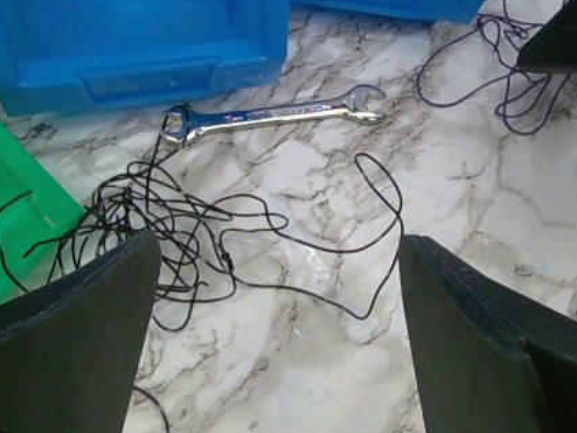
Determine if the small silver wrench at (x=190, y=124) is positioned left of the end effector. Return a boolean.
true

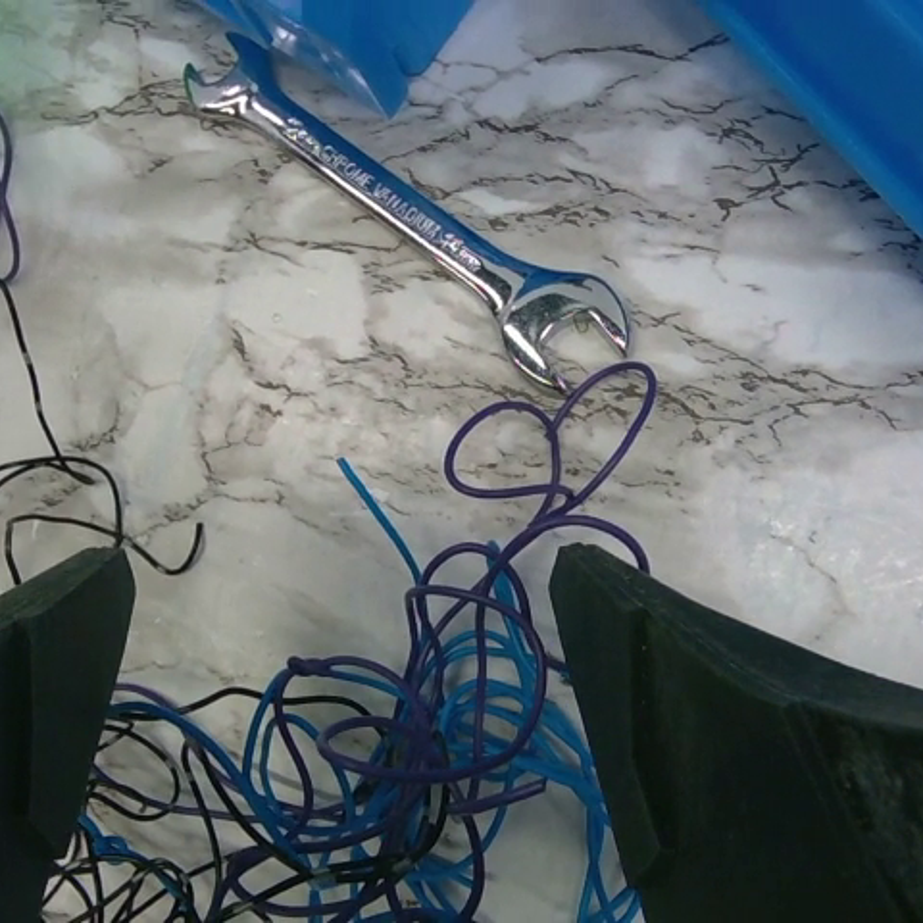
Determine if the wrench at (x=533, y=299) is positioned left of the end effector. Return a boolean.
false

